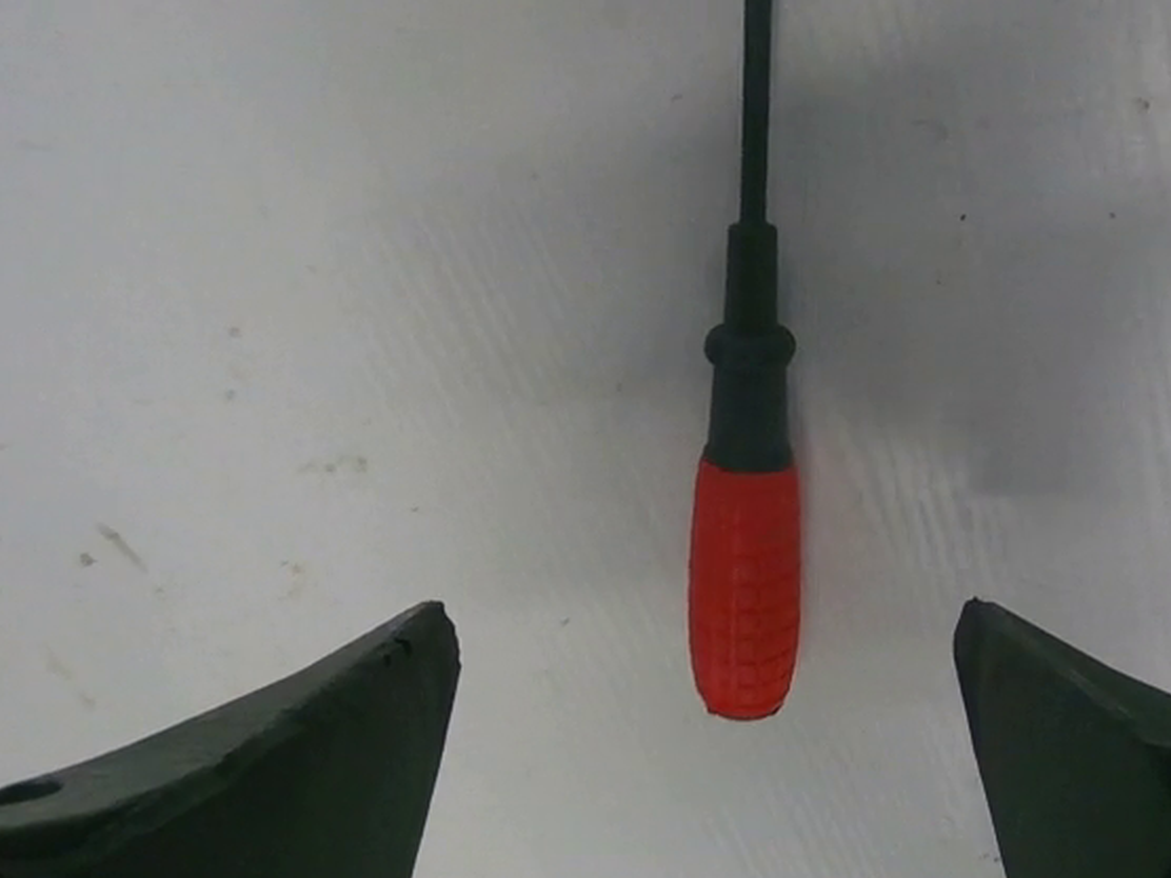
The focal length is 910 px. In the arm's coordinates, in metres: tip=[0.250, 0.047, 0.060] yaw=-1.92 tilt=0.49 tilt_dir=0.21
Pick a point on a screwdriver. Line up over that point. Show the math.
Screwdriver: at (744, 596)
Where the gripper would land: (749, 542)
Offset right in the picture ~ 0.000 m
Offset up in the picture ~ -0.011 m
Picture right, in the arm's axes = (cos(yaw), sin(yaw)) = (cos(-1.92), sin(-1.92)) = (-0.342, -0.940)
Picture up, in the arm's axes = (-sin(yaw), cos(yaw)) = (0.940, -0.342)
Move = offset right * picture right + offset up * picture up = 0.000 * (-0.342, -0.940) + (-0.011) * (0.940, -0.342) = (-0.010, 0.004) m
New position = tip + move = (0.250, 0.047) + (-0.010, 0.004) = (0.240, 0.051) m
Length of the move = sqrt((-0.010)**2 + 0.004**2) = 0.011 m
Lined up before moving (within 0.02 m)? 0.011 < 0.02, so yes
